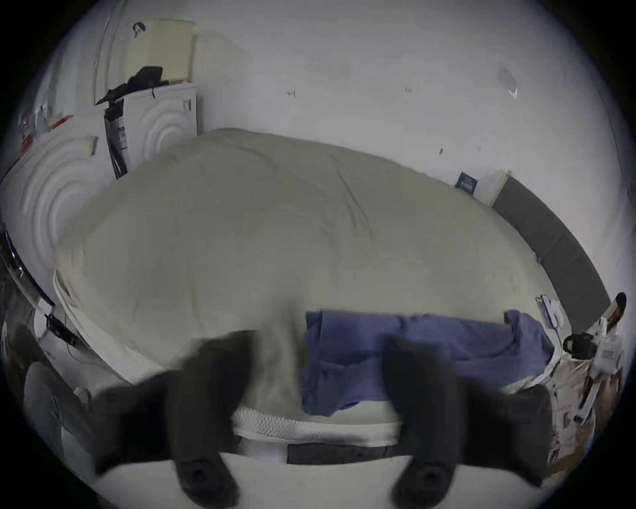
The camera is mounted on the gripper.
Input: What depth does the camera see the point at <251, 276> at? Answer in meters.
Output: Roughly 0.260 m from the viewpoint.
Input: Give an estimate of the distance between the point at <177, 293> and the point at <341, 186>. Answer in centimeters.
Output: Roughly 47.3 cm in a straight line.
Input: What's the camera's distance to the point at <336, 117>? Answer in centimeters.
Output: Maybe 88.2 cm.
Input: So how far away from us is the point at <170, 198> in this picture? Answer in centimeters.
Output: It's 35.2 cm away.
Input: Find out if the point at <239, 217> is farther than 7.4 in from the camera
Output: yep
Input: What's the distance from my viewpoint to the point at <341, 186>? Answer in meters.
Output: The point at <341, 186> sits about 0.515 m away.
